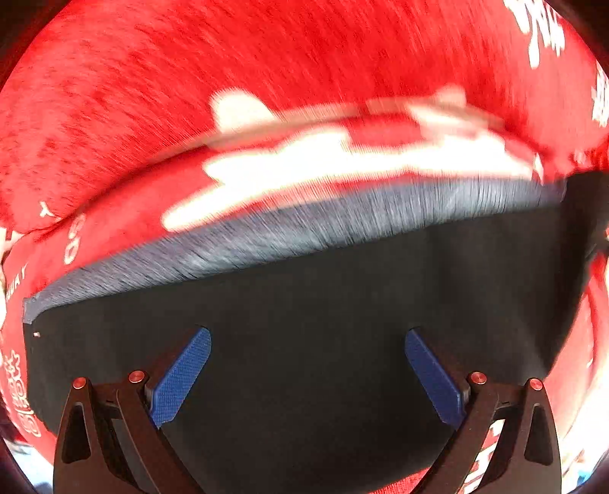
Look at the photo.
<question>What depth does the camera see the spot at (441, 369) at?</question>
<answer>~0.069 meters</answer>
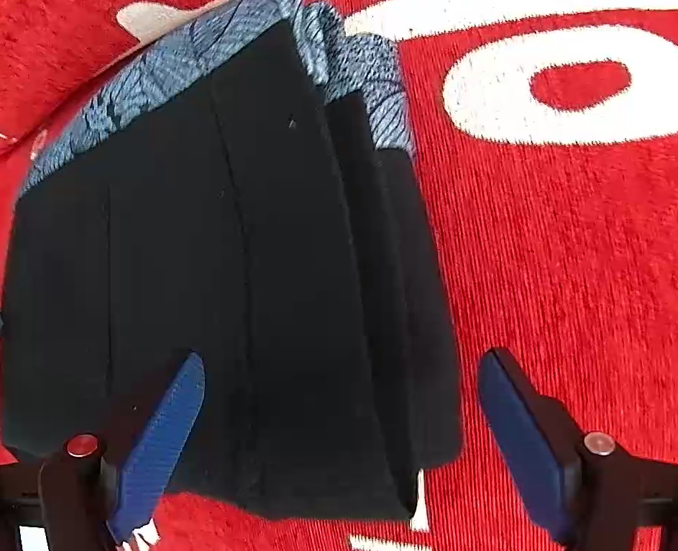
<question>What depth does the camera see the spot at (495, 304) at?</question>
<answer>~0.163 meters</answer>
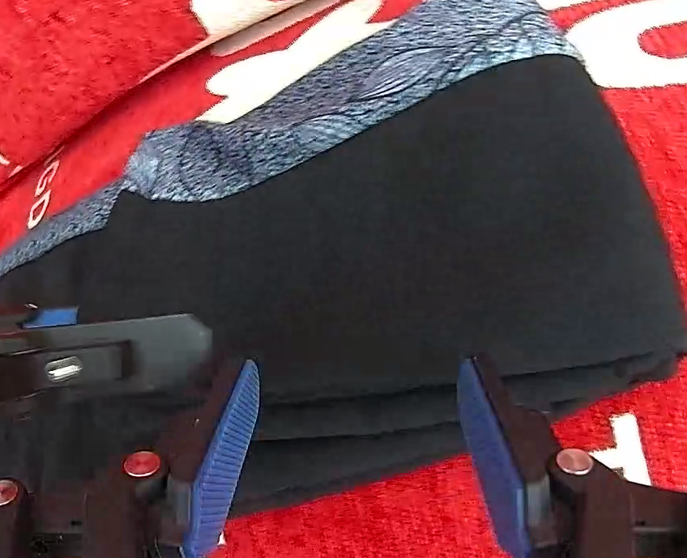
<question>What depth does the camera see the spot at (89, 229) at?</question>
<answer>~0.276 meters</answer>
